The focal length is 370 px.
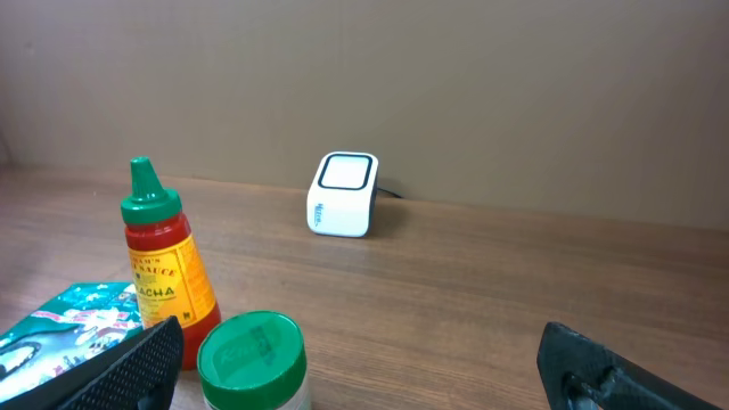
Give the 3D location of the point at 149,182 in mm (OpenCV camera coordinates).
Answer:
(-152, -15, 264)

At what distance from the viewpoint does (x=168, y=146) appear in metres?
0.73

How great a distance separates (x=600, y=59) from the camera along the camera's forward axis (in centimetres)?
48.8

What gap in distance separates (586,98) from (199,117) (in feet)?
2.10

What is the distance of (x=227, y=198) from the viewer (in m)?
0.65

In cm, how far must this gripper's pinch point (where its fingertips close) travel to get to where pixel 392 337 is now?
27.4

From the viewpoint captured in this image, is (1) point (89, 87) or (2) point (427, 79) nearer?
(2) point (427, 79)

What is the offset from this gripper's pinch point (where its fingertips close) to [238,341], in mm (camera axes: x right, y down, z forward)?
(-78, 53, 140)

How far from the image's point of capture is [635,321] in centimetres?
36.7

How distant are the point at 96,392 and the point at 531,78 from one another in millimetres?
577

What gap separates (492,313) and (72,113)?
0.89 metres

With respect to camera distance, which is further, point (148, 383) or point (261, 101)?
point (261, 101)

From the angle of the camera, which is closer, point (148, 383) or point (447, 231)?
point (148, 383)

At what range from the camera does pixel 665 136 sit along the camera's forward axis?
50.5 cm

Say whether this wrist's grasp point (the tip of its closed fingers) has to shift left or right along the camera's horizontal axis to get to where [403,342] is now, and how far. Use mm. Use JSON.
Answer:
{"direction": "right", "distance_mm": 40}

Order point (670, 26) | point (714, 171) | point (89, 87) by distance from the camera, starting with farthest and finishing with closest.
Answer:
point (89, 87)
point (714, 171)
point (670, 26)

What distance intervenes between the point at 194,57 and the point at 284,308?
49.1 centimetres

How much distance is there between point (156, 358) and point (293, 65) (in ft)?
1.92

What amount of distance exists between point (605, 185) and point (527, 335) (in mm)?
326

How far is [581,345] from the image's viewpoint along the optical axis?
7.8 centimetres

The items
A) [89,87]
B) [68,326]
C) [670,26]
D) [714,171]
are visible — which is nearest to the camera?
[68,326]

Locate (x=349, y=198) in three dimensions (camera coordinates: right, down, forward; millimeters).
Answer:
(-16, -7, 509)

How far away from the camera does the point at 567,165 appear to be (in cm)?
55.4

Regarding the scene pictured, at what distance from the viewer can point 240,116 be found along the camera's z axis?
66.6 cm

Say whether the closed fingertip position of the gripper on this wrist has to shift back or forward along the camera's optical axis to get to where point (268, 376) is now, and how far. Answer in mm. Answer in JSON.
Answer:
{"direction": "forward", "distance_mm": 115}

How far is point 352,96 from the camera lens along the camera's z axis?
1.957ft

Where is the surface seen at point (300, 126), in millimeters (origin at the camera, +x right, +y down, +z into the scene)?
(-106, -133, 643)
